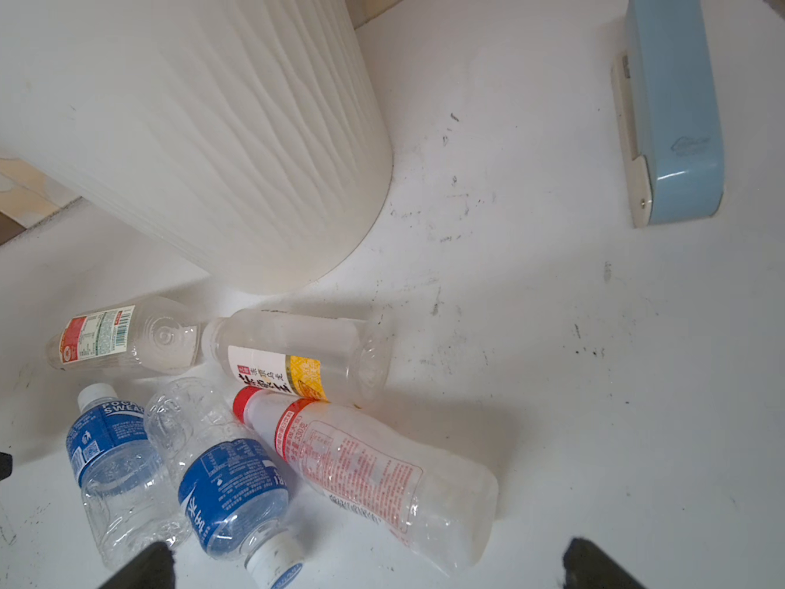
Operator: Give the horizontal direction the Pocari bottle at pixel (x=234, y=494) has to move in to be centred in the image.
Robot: Right.
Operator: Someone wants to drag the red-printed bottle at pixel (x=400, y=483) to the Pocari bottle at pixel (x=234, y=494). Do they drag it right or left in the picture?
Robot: Left.
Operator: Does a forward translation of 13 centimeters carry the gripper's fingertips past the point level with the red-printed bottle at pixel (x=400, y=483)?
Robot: Yes.
